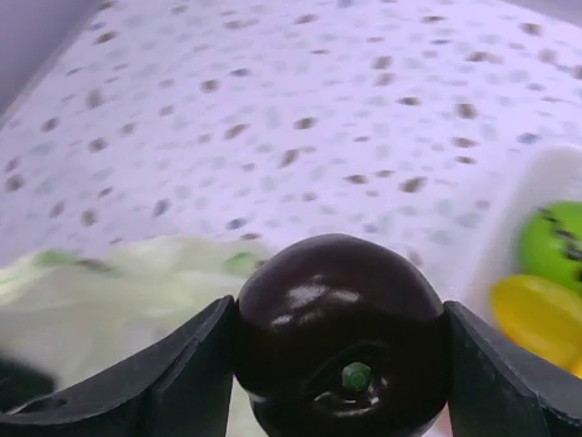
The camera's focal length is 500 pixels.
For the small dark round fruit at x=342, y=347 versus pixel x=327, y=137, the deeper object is pixel x=327, y=137.
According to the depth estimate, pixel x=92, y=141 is 616 mm from the camera.
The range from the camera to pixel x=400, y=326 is 121 mm.
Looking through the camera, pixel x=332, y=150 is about 538 mm away.
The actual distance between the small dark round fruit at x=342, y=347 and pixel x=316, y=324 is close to 8 mm.
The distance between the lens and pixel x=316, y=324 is 120 mm.
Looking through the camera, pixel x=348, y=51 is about 584 mm away.
